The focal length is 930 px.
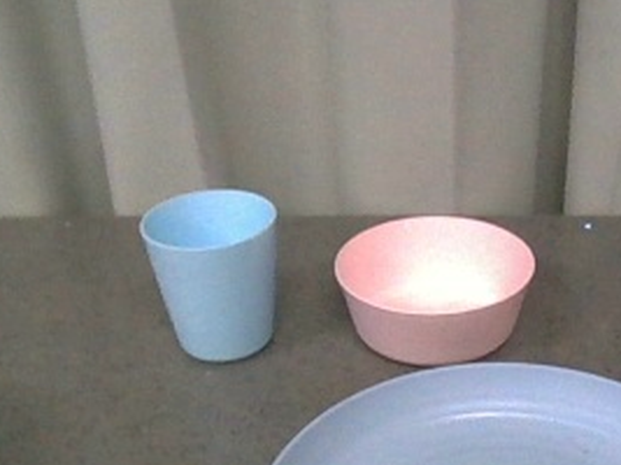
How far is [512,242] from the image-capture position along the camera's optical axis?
563 mm

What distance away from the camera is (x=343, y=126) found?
0.704 m

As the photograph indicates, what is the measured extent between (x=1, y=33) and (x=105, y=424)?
33.0 cm

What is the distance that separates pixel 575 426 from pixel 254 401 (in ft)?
0.577

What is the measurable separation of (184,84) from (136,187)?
3.94 inches

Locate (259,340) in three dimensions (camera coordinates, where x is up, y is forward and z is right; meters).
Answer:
(-0.065, 0.551, -0.030)

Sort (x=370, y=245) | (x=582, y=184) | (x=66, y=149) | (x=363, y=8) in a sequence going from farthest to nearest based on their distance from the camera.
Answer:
(x=66, y=149) > (x=582, y=184) > (x=363, y=8) > (x=370, y=245)

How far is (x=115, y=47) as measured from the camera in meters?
0.678

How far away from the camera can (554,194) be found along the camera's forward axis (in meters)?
0.741

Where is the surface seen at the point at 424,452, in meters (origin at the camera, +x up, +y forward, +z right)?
(-0.108, 0.444, 0.056)

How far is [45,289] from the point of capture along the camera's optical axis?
645 mm

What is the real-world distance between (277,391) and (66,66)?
34.1cm

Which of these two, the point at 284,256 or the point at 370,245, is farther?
the point at 284,256

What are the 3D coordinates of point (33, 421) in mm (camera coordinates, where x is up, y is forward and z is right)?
(-104, 511, -149)

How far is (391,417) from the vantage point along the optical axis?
17.90 inches

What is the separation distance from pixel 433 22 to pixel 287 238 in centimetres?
18.2

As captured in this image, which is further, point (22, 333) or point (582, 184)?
point (582, 184)

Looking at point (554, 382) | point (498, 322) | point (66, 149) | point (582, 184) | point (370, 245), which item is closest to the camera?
point (554, 382)

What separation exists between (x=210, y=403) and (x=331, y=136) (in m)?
0.277

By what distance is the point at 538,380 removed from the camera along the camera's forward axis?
18.19 inches

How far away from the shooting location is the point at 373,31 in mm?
654

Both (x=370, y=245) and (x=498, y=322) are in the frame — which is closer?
(x=498, y=322)

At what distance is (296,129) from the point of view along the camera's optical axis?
0.735m
